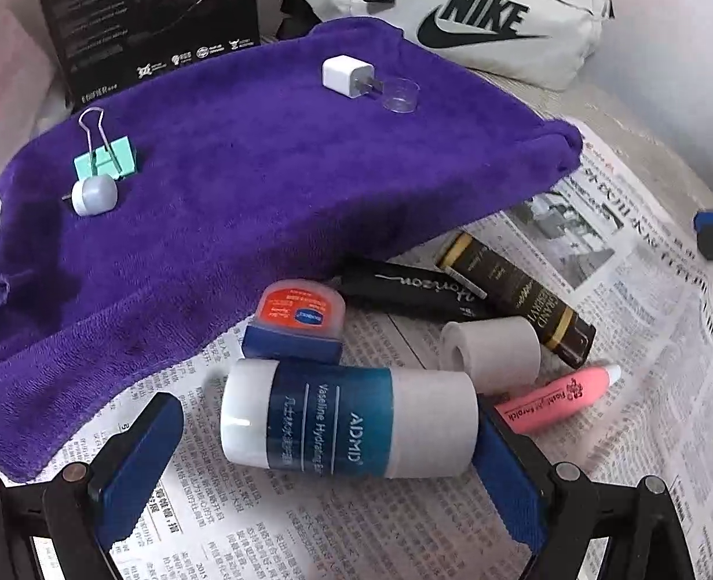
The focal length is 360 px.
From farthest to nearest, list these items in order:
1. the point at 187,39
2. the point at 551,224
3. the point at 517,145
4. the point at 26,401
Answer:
the point at 187,39
the point at 551,224
the point at 517,145
the point at 26,401

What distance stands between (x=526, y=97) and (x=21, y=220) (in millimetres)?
432

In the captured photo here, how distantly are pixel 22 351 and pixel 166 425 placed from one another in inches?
2.74

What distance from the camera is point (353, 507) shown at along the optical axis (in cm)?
10.7

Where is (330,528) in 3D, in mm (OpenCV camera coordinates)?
(-7, 81, 102)

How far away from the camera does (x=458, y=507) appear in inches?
4.21

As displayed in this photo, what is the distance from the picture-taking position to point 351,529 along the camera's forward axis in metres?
0.102

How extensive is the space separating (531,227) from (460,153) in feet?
0.219

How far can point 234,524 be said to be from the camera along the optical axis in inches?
3.90

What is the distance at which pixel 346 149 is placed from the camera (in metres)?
0.206

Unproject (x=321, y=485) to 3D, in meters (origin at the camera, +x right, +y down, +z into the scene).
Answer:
(-0.011, 0.068, 0.111)

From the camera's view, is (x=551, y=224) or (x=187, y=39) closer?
(x=551, y=224)

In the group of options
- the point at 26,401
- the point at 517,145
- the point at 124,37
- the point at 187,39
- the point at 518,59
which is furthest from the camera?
the point at 518,59

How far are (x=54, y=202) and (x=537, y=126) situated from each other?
0.324 metres

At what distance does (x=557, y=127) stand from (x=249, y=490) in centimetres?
25.4

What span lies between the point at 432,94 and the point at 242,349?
24.8 centimetres

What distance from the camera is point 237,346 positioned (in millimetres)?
138

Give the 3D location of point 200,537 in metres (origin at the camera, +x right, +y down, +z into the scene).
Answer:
(-0.053, 0.087, 0.094)

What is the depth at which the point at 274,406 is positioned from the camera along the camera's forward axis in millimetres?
93

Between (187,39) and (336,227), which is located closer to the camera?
(336,227)

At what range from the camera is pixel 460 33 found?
10.89 inches

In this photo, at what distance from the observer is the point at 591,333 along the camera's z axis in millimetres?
130

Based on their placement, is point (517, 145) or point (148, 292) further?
point (517, 145)
